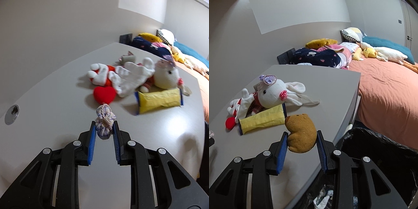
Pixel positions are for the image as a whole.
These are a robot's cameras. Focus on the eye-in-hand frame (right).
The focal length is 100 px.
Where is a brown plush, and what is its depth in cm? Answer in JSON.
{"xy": [301, 133], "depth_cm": 10.4}
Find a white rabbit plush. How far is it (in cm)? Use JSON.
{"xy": [273, 94], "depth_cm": 23.0}
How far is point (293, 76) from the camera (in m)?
0.38
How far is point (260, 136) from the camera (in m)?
0.22
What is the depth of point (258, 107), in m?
0.27
